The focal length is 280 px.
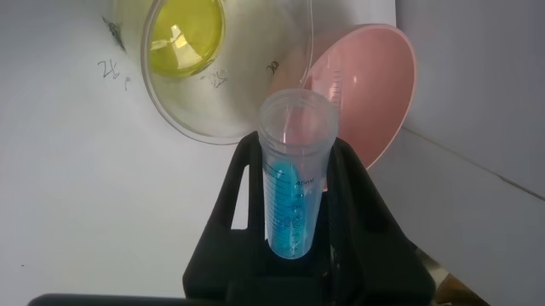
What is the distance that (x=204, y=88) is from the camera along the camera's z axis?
22.9 cm

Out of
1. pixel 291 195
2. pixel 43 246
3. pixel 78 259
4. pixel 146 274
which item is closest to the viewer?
pixel 291 195

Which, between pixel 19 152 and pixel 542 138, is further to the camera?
pixel 542 138

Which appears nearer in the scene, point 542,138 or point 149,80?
point 149,80

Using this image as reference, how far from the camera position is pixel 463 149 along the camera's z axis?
362 mm

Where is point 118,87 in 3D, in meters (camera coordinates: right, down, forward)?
(-0.107, -0.048, 0.194)

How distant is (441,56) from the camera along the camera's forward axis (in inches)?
11.66

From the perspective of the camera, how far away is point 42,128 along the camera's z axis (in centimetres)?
18.2

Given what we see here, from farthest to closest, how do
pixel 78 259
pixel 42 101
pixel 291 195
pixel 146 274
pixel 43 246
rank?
pixel 146 274
pixel 78 259
pixel 43 246
pixel 42 101
pixel 291 195

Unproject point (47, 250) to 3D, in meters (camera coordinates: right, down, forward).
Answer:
(-0.185, 0.078, 0.227)

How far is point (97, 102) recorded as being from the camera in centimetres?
19.2

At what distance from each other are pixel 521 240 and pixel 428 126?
0.614 feet

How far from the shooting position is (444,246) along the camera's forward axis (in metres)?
0.497

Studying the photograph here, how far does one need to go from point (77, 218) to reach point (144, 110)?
0.109m

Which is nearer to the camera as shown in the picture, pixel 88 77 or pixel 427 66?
pixel 88 77

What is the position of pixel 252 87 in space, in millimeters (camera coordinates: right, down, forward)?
(-16, -62, 253)

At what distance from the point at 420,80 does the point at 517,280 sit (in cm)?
31.8

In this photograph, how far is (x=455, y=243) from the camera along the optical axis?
468 millimetres

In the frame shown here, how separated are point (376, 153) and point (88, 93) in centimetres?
26.1

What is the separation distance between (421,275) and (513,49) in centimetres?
27.0

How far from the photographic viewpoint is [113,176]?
8.87 inches

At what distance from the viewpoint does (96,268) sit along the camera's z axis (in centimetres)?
26.3

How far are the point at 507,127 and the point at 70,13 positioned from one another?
1.295 ft
